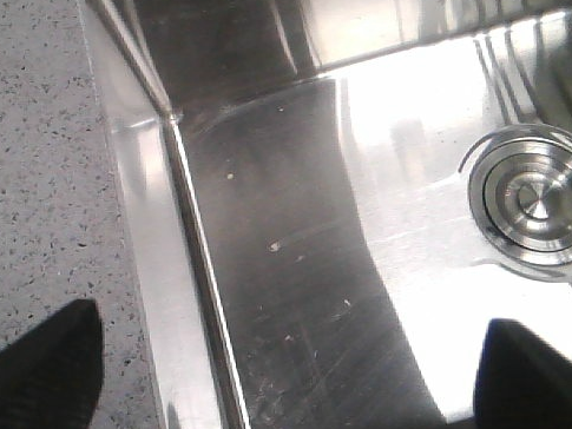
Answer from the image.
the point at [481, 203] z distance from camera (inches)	19
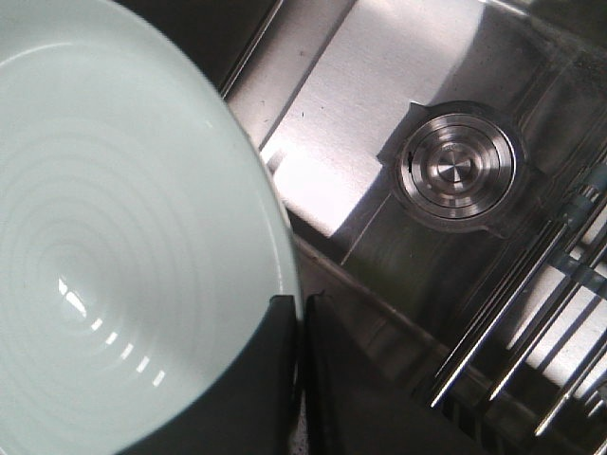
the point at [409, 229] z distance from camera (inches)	19
